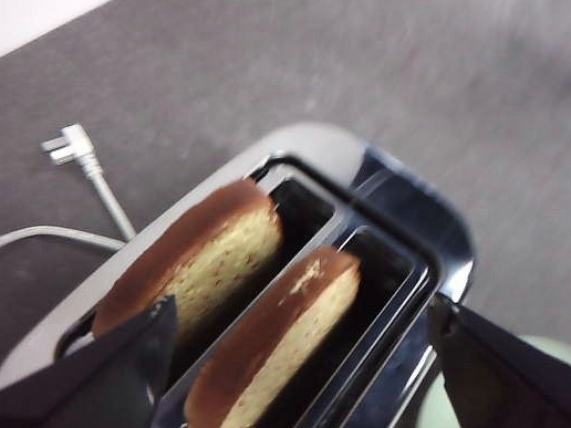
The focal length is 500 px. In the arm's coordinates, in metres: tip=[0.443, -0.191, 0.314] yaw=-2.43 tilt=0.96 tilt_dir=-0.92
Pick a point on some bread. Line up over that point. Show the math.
Bread: pixel (269, 344)
Spot straight below the gripper: (281, 415)
Gap right in the picture ≈ -0.008 m
Gap up in the picture ≈ 0.016 m
Picture right, in the arm's axes = (cos(yaw), sin(yaw)) = (cos(-2.43), sin(-2.43)) = (-0.757, -0.653)
Picture up, in the arm's axes = (-sin(yaw), cos(yaw)) = (0.653, -0.757)
Move = gap right · picture right + gap up · picture up = -0.008 · (-0.757, -0.653) + 0.016 · (0.653, -0.757) = (0.017, -0.007) m
New position = tip + move = (0.443, -0.191) + (0.017, -0.007) = (0.460, -0.198) m
Distance to move = √(0.017² + (-0.007)²) = 0.018 m
Lined up before moving (within 0.02 m)? 0.018 < 0.02, so yes
